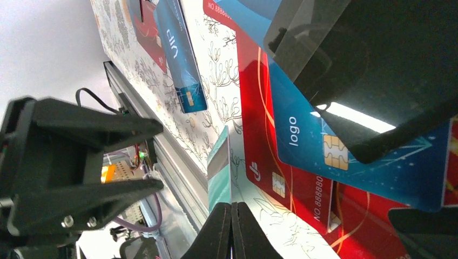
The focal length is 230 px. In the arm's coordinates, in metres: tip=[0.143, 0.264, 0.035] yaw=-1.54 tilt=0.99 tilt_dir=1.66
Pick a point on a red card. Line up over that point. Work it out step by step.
Red card: at (269, 156)
Where the gripper would land: (281, 189)
Offset right in the picture ≈ -0.010 m
Offset up in the picture ≈ 0.013 m
Picture right, in the arm's axes = (cos(yaw), sin(yaw)) = (cos(-1.54), sin(-1.54)) = (0.031, -1.000)
Picture up, in the arm's axes = (-sin(yaw), cos(yaw)) = (1.000, 0.031)
Move = offset right × picture right + offset up × picture up = -0.010 × (0.031, -1.000) + 0.013 × (1.000, 0.031) = (0.013, 0.010) m
Target = tip + move = (0.143, 0.264) + (0.013, 0.010) = (0.156, 0.274) m
Length of the move = √(0.013² + 0.010²) = 0.016 m
Already lined up (within 0.02 m)? 0.016 < 0.02, so yes
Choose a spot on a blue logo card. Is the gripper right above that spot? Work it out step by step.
Blue logo card: at (324, 140)
Where the gripper would land: (281, 189)
Offset right in the picture ≈ 0.018 m
Offset up in the picture ≈ 0.035 m
Picture right, in the arm's axes = (cos(yaw), sin(yaw)) = (cos(-1.54), sin(-1.54)) = (0.031, -1.000)
Picture up, in the arm's axes = (-sin(yaw), cos(yaw)) = (1.000, 0.031)
Move = offset right × picture right + offset up × picture up = 0.018 × (0.031, -1.000) + 0.035 × (1.000, 0.031) = (0.036, -0.017) m
Target = tip + move = (0.143, 0.264) + (0.036, -0.017) = (0.179, 0.247) m
Length of the move = √(0.036² + (-0.017)²) = 0.040 m
Lined up (within 0.02 m)? 0.040 ≥ 0.02, so no
